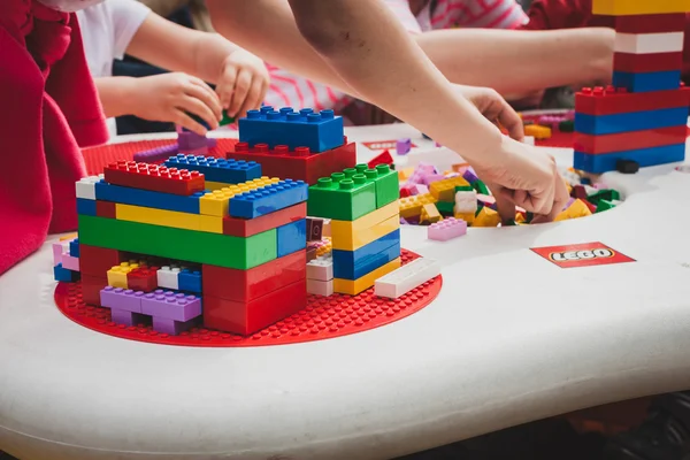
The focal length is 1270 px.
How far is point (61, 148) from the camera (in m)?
0.924
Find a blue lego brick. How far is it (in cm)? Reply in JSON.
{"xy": [633, 155], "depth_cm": 106.6}
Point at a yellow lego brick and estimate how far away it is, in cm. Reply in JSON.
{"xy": [169, 219], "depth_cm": 72.3}
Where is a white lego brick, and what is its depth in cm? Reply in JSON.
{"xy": [649, 43], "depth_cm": 105.1}
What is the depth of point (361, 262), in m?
0.770
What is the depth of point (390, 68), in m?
0.743
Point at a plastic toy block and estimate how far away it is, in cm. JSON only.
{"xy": [178, 242], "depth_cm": 72.4}
